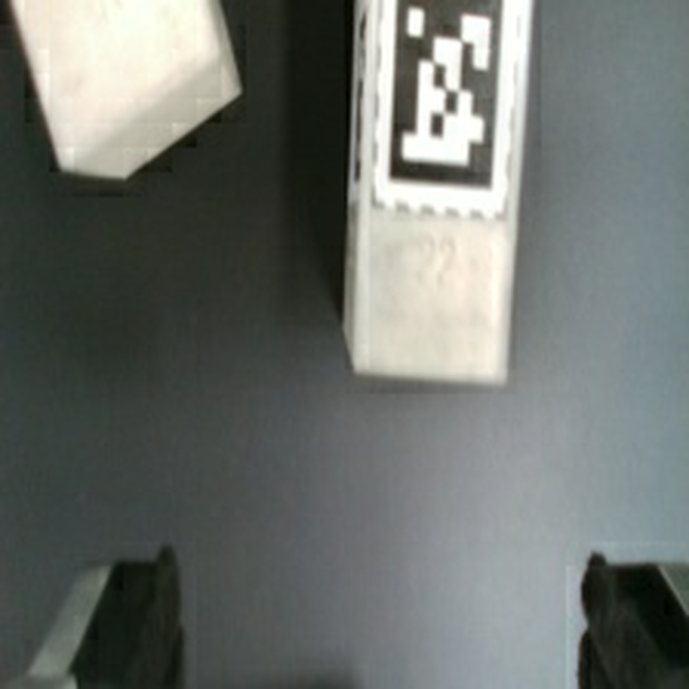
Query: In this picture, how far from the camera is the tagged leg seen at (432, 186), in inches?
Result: ~3.6 inches
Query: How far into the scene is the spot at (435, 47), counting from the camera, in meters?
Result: ~0.089 meters
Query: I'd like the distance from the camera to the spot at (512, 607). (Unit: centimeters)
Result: ~13.2 centimeters
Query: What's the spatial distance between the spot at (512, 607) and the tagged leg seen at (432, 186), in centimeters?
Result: ~7.6 centimeters
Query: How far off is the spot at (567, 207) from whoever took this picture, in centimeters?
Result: ~12.4 centimeters
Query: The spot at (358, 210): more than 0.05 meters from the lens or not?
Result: yes
